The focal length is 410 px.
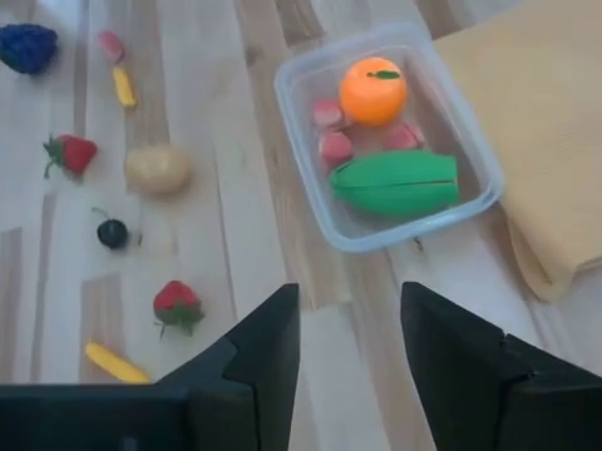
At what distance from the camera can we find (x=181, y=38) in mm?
445

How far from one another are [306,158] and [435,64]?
11.8 centimetres

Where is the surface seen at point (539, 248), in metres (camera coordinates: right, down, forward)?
(0.145, 0.014, 0.241)

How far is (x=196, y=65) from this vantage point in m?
0.424

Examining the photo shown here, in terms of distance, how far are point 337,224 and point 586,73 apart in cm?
21.4

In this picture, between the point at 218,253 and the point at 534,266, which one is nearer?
the point at 534,266

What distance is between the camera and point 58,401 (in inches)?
1.39

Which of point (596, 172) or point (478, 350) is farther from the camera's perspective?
point (596, 172)

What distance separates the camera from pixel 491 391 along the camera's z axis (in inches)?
2.40

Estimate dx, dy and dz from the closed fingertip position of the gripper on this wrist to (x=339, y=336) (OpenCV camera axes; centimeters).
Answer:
(1.4, 6.0, 18.1)

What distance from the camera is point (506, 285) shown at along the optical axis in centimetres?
27.8

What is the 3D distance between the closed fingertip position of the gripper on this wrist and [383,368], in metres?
0.188

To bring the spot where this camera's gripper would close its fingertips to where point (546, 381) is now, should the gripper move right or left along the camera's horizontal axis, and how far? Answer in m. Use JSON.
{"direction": "right", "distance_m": 0.021}

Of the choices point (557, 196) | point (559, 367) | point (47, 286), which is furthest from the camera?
point (47, 286)

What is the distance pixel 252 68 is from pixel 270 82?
0.028 meters

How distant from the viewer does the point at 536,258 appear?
10.10 inches

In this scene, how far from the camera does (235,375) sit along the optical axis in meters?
0.060

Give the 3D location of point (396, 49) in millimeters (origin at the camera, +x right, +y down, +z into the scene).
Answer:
(78, -143, 328)

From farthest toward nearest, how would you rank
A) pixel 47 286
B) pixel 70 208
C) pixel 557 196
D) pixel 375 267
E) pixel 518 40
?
pixel 70 208 > pixel 47 286 > pixel 518 40 > pixel 375 267 > pixel 557 196

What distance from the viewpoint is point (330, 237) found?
0.264 m

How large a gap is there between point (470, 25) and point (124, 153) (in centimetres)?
34.7

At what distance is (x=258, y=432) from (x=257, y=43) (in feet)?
1.378

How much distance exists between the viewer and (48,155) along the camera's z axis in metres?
0.419

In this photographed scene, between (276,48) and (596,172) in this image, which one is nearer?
(596,172)

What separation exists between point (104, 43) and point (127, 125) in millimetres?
105

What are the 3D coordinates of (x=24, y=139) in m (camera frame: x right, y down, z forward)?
(-0.291, -0.091, 0.435)

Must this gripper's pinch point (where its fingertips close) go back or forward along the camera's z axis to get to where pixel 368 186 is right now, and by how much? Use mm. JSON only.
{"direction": "forward", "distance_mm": 176}
